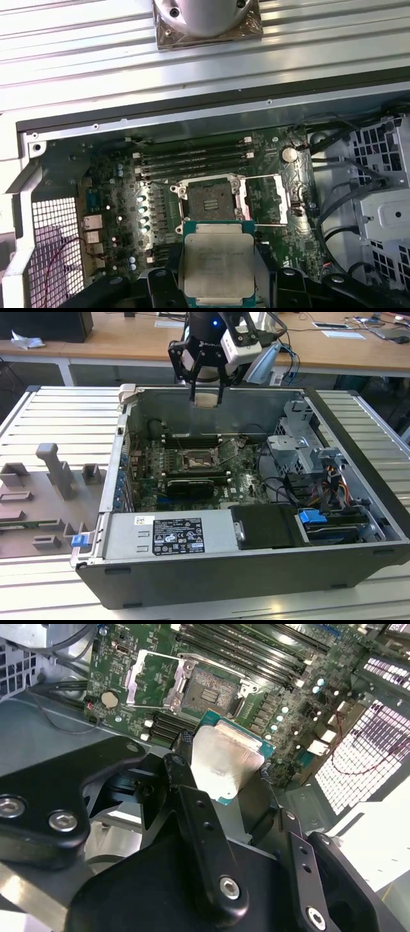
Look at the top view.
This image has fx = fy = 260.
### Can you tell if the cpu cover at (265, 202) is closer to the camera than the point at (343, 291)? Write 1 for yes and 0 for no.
0

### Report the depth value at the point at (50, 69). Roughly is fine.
~0.38 metres

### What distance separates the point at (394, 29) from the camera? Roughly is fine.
~0.37 metres

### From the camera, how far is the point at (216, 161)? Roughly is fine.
~0.34 metres

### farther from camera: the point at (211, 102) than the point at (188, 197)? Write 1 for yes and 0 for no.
0

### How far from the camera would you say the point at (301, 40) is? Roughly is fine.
~0.38 metres

